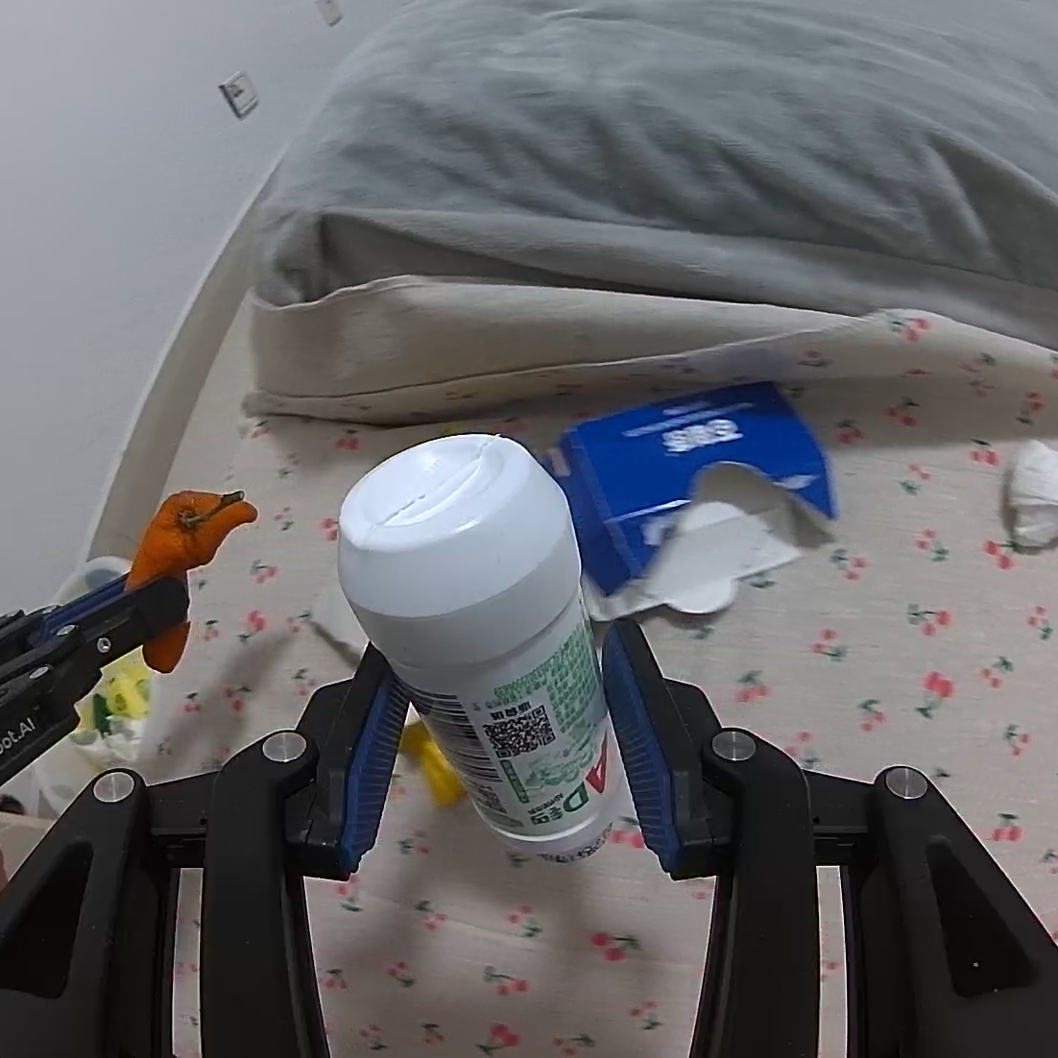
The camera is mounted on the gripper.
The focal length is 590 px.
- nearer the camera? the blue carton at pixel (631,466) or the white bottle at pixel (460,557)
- Between the blue carton at pixel (631,466) and the white bottle at pixel (460,557), the lens is nearest to the white bottle.
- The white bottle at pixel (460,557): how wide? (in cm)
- The white bottle at pixel (460,557) is roughly 3.3 cm across.
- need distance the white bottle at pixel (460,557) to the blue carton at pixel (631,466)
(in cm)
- The segment joining the white bottle at pixel (460,557) and the blue carton at pixel (631,466) has a length of 14.1 cm.
